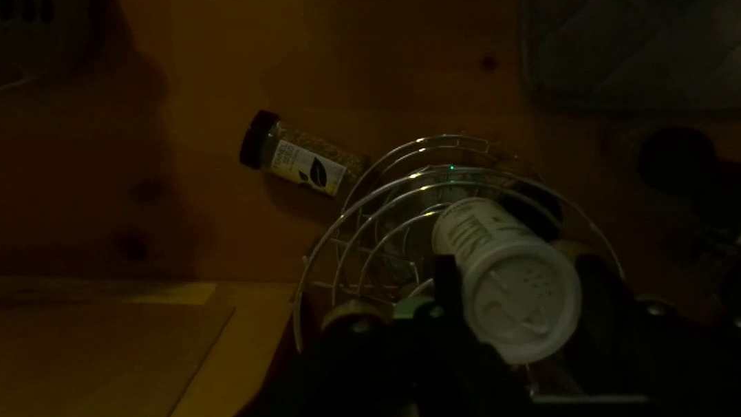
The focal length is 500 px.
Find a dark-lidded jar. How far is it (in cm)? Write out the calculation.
Position in the image: (282, 151)
Edge pixels: (246, 132), (354, 185)
Apparent size = sqrt((354 - 246)^2 + (185 - 132)^2) = 120 px
Real size: about 8.6 cm
Depth = focal length * real size / apparent size = 500 * 8.6 / 120 = 35.8 cm
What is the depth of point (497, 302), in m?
0.16
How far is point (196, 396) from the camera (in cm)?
31.4
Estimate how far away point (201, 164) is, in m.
0.41
